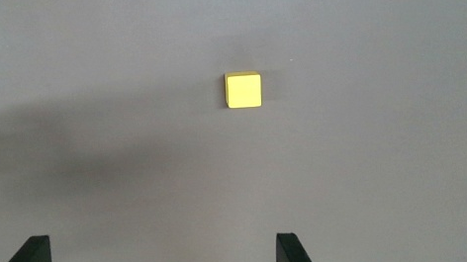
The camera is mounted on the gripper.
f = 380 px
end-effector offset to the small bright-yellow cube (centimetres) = right by 10; up by 4; forward by 42
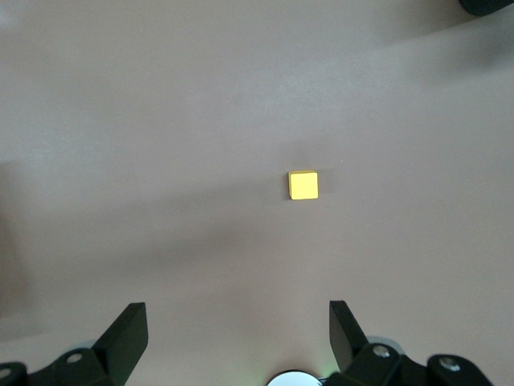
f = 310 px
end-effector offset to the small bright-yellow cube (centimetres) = right by 10; up by 3; forward by 43
